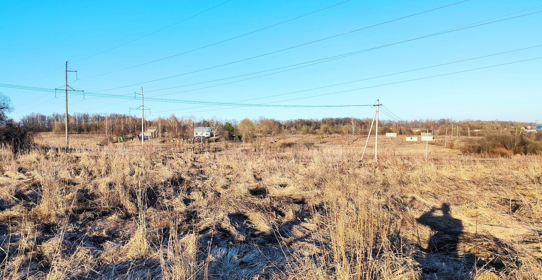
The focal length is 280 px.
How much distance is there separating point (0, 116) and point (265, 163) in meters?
18.4

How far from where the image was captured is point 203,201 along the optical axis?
6752 mm

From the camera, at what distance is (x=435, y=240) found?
4596 millimetres

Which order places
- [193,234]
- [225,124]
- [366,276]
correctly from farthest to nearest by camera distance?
[225,124], [193,234], [366,276]

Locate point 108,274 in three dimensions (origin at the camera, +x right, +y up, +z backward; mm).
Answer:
(-1921, -1597, -3374)

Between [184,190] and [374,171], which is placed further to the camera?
[374,171]

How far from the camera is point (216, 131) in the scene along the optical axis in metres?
48.7

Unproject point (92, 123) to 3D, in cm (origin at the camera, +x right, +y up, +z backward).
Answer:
(-4255, 401, -6793)

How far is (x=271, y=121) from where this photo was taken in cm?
6955

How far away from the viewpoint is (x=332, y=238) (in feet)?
10.6

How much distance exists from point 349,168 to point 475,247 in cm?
714

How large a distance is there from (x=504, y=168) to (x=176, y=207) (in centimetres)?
1297

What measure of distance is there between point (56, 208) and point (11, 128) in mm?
16718

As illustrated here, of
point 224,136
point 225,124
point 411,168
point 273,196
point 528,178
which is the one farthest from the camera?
point 225,124

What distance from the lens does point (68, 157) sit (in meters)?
12.2

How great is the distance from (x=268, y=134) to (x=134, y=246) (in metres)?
45.3

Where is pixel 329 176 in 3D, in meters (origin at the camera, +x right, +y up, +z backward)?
(1.78, -1.11, -8.59)

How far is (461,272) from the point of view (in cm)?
337

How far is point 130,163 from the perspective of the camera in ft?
35.9

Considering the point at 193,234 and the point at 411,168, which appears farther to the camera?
the point at 411,168

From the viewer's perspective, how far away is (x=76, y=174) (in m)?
9.46

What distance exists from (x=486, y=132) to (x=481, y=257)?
33664 millimetres

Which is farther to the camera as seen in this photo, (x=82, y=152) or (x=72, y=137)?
(x=72, y=137)
